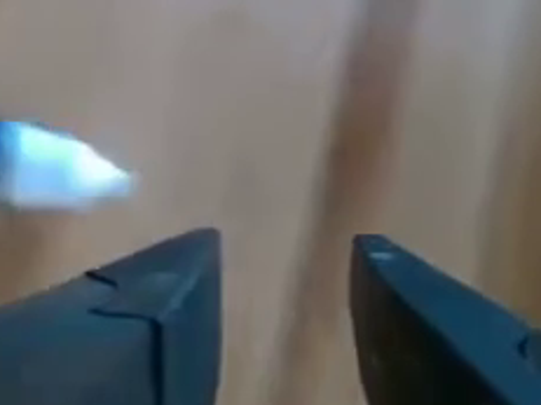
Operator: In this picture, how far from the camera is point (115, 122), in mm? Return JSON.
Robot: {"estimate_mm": 175}
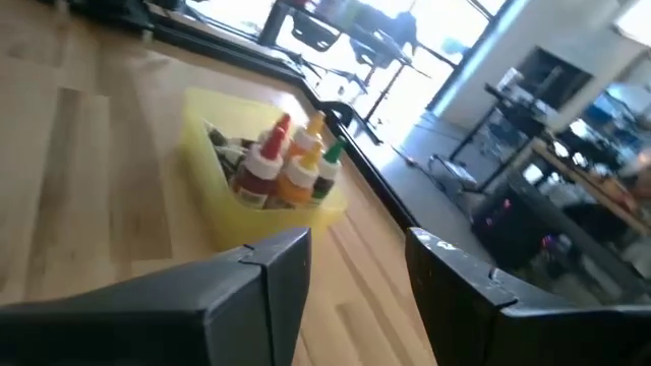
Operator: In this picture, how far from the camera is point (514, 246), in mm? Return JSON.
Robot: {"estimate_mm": 2604}
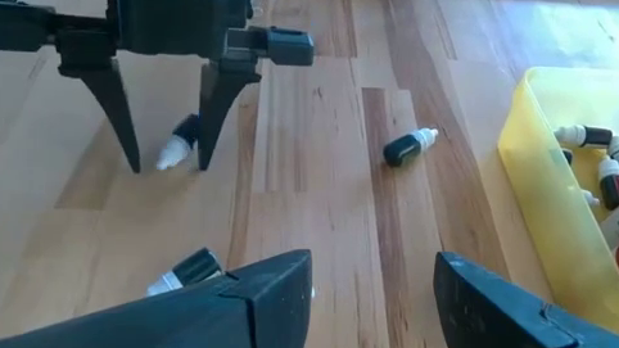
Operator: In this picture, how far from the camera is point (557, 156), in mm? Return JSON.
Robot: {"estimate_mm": 256}
